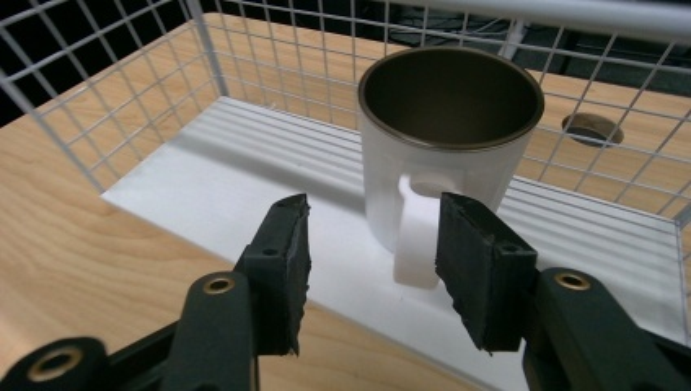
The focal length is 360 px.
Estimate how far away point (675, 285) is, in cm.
20.4
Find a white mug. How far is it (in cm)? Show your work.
Pixel: (452, 103)
Endpoints: (382, 243), (473, 49)
Size in the image = sqrt((473 - 382)**2 + (243 - 49)**2) = 214 px
Physical size ~ 12.3 cm
Distance = focal length * physical size / size in the image = 360 * 12.3 / 214 = 20.7 cm
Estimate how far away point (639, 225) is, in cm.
23.1
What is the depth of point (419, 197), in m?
0.142
